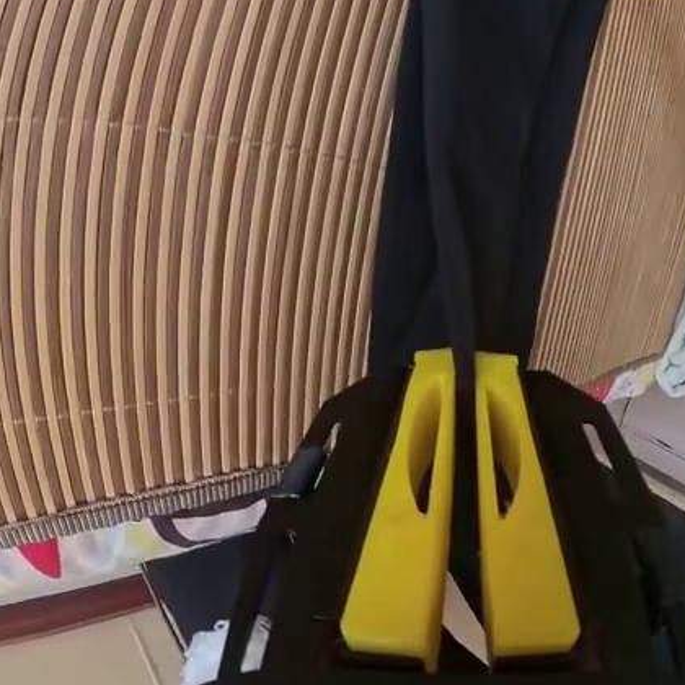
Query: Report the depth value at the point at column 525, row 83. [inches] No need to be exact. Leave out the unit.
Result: 9
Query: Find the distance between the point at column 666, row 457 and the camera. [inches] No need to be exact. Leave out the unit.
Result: 85
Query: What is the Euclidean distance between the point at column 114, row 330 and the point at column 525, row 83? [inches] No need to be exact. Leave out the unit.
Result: 9
